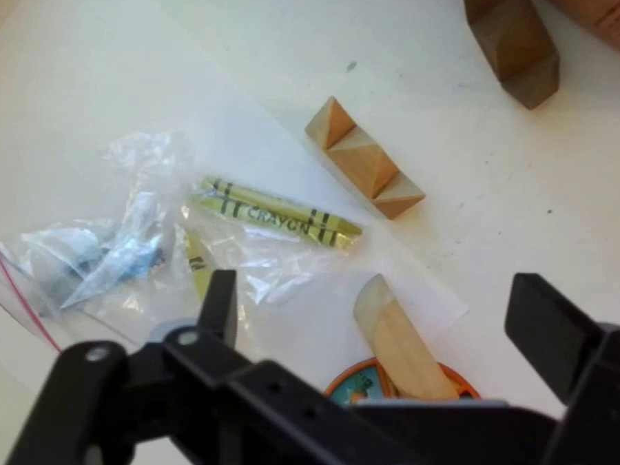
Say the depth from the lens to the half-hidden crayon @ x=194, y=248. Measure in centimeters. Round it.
27 cm.
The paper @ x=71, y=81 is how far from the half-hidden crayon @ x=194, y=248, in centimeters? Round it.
11 cm.
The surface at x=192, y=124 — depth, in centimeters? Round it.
26 cm.
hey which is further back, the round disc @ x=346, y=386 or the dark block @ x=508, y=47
The round disc.
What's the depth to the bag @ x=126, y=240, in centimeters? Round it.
27 cm.
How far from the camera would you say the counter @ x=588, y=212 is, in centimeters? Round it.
25 cm.
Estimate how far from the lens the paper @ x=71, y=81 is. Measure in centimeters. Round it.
26 cm.
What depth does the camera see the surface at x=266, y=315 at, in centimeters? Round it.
27 cm.
